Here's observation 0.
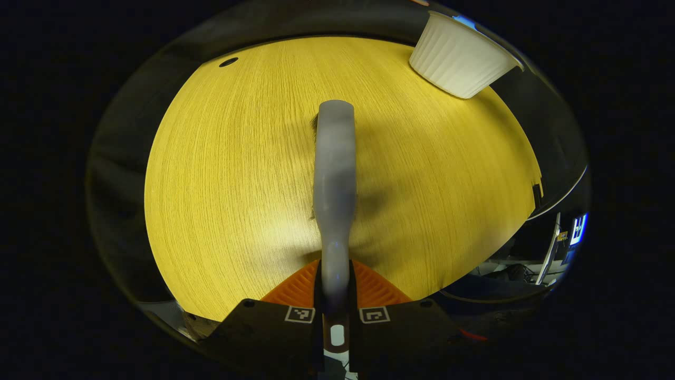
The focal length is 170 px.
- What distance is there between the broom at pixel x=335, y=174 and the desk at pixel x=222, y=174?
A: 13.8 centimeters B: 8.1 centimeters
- A
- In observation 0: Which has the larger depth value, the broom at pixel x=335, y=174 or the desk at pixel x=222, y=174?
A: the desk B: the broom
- A
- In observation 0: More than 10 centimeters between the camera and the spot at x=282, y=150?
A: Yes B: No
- A
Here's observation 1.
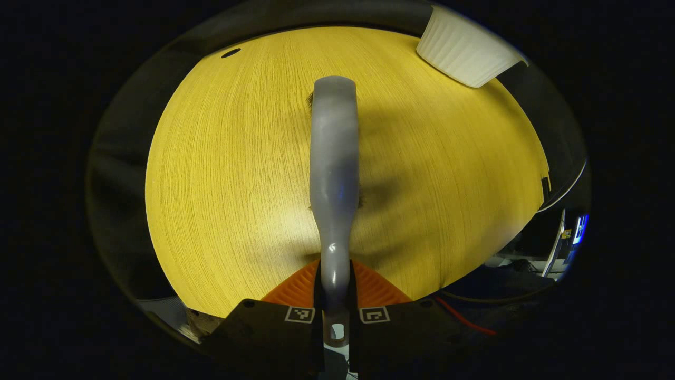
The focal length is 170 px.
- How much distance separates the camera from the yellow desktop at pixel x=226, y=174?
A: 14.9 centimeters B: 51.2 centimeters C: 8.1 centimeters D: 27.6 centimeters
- A
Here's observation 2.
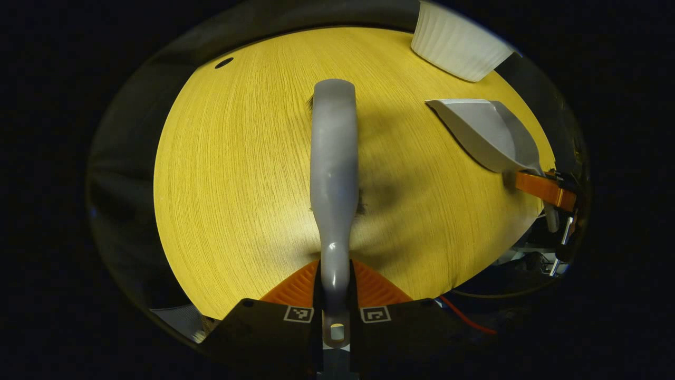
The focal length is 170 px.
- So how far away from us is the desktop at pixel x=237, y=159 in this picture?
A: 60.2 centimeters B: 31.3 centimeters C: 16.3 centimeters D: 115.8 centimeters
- C
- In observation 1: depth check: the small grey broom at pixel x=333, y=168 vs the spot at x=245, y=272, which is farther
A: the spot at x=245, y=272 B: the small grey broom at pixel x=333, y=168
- A
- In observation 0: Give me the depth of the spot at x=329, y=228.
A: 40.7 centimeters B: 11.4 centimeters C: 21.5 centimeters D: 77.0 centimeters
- B
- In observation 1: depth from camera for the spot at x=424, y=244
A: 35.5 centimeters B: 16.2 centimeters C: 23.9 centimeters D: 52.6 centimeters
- B
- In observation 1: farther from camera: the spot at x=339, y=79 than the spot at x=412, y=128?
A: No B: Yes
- A
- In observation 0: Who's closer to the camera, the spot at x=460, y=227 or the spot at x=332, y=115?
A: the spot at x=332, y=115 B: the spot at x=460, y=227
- A
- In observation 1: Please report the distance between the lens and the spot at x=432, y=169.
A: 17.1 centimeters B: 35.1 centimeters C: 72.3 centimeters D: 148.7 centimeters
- A
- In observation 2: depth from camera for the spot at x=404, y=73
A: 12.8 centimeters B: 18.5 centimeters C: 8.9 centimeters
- B
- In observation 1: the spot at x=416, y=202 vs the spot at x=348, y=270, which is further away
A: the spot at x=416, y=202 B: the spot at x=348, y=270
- A
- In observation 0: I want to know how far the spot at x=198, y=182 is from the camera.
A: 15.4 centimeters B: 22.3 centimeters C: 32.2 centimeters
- A
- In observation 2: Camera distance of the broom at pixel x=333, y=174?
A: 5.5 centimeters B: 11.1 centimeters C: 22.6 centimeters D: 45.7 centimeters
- B
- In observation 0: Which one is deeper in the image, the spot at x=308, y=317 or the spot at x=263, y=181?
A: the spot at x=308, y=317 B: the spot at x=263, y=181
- B
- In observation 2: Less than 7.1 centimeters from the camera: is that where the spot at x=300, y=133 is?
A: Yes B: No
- B
